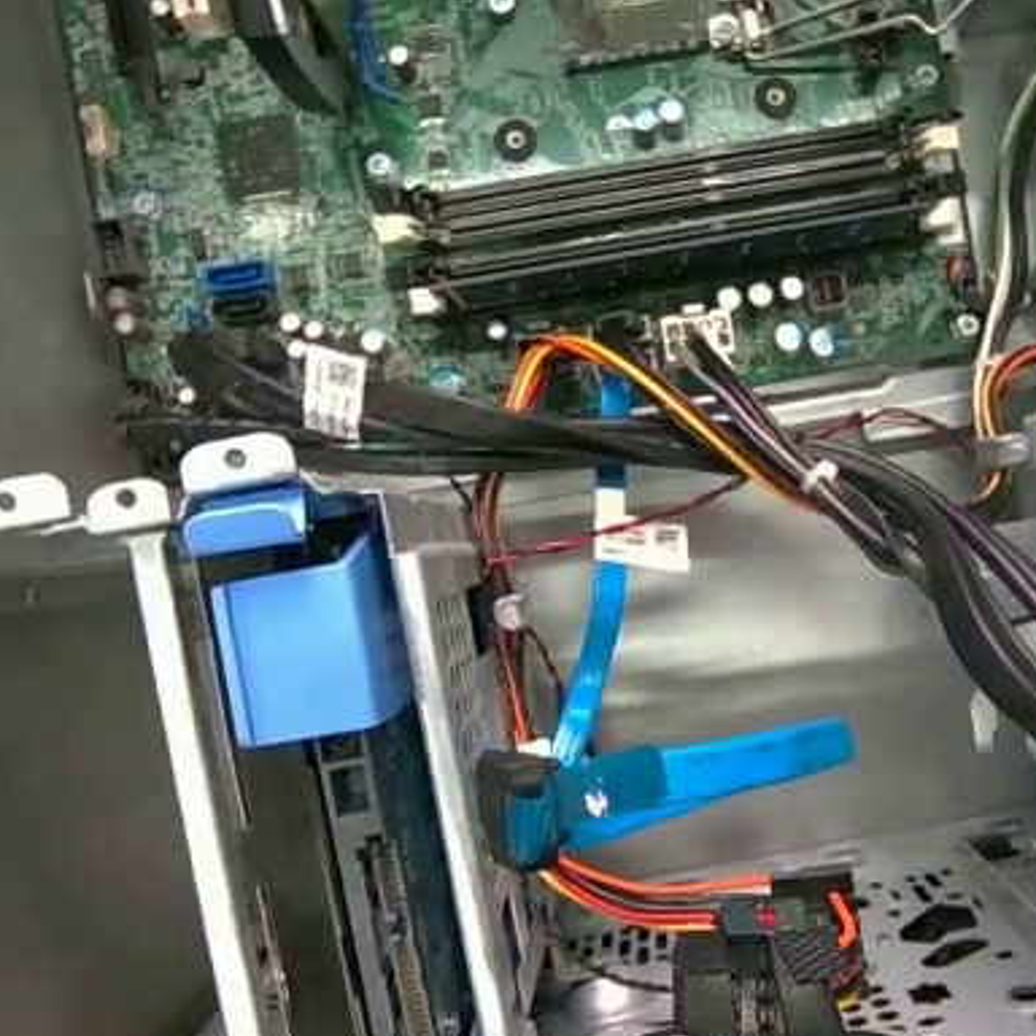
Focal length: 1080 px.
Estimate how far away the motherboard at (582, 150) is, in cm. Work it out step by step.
Actual size ≈ 23.9 cm
Edge pixels: (86, 155), (952, 147)
Size in the image = √((952 - 86)² + (155 - 147)²) = 866 px
Distance = focal length × actual size / size in the image = 1080 × 23.9 / 866 = 29.8 cm
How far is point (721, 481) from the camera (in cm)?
27.7
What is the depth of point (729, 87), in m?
0.304
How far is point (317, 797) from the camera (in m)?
0.172
